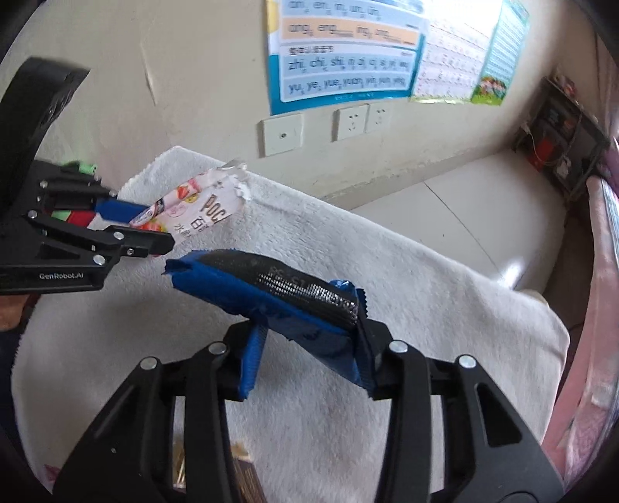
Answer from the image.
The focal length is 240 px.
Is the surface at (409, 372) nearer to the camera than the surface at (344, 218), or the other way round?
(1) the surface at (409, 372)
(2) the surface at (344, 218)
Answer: (1) the surface at (409, 372)
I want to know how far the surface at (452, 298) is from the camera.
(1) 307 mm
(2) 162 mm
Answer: (2) 162 mm
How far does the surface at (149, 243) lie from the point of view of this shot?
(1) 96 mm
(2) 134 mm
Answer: (2) 134 mm
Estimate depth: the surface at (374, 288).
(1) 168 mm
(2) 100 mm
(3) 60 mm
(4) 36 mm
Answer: (1) 168 mm
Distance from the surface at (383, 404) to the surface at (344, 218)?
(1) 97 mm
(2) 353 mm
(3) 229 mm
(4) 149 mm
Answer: (4) 149 mm
